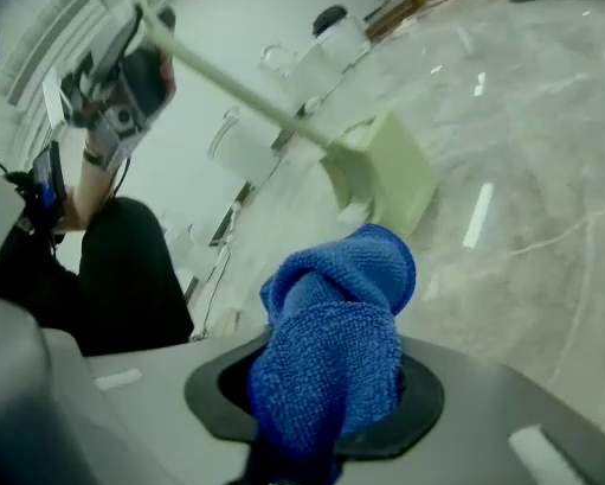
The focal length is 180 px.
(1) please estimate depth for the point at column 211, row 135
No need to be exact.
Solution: Somewhere near 165 cm.
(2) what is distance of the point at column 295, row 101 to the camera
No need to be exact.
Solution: Depth: 184 cm.
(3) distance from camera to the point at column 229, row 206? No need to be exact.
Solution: That's 190 cm.
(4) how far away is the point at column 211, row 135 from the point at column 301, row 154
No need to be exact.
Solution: About 147 cm, straight-line.
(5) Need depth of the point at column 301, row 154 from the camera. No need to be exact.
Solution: 81 cm or so.
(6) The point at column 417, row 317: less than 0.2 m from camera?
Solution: yes
